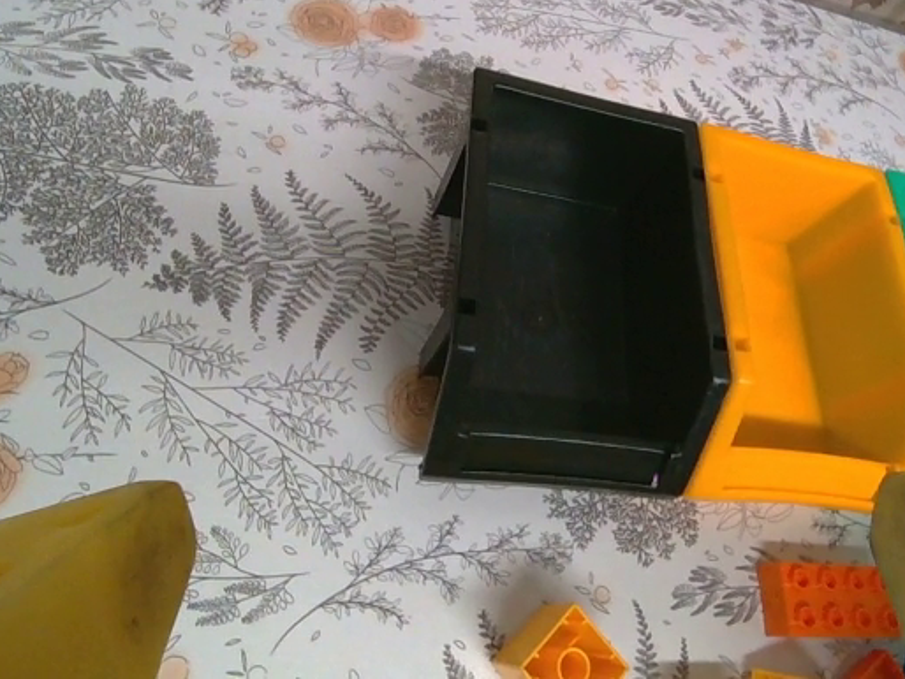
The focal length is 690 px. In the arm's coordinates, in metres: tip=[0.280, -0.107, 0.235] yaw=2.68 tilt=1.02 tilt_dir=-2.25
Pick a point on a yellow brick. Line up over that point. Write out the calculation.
Yellow brick: at (560, 642)
Spot straight below the gripper: (345, 606)
Error right in the picture ≈ 0.078 m
Error up in the picture ≈ -0.013 m
Picture right, in the arm's axes = (cos(yaw), sin(yaw)) = (cos(2.68), sin(2.68)) = (-0.895, 0.445)
Picture up, in the arm's axes = (-sin(yaw), cos(yaw)) = (-0.445, -0.895)
Move = error right × picture right + error up × picture up = 0.078 × (-0.895, 0.445) + (-0.013) × (-0.445, -0.895) = (-0.064, 0.046) m
Goal = tip + move = (0.280, -0.107) + (-0.064, 0.046) = (0.216, -0.061) m
Distance to move = √((-0.064)² + 0.046²) = 0.079 m
Lined up already (within 0.02 m)? 0.079 ≥ 0.02, so no
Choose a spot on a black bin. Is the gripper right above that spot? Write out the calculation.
Black bin: at (576, 292)
Spot straight below the gripper: (345, 606)
Error right in the picture ≈ 0.104 m
Error up in the picture ≈ 0.155 m
Picture right, in the arm's axes = (cos(yaw), sin(yaw)) = (cos(2.68), sin(2.68)) = (-0.895, 0.445)
Picture up, in the arm's axes = (-sin(yaw), cos(yaw)) = (-0.445, -0.895)
Move = error right × picture right + error up × picture up = 0.104 × (-0.895, 0.445) + 0.155 × (-0.445, -0.895) = (-0.162, -0.092) m
Goal = tip + move = (0.280, -0.107) + (-0.162, -0.092) = (0.118, -0.199) m
Distance to move = √((-0.162)² + (-0.092)²) = 0.186 m
Lined up (within 0.02 m)? 0.186 ≥ 0.02, so no
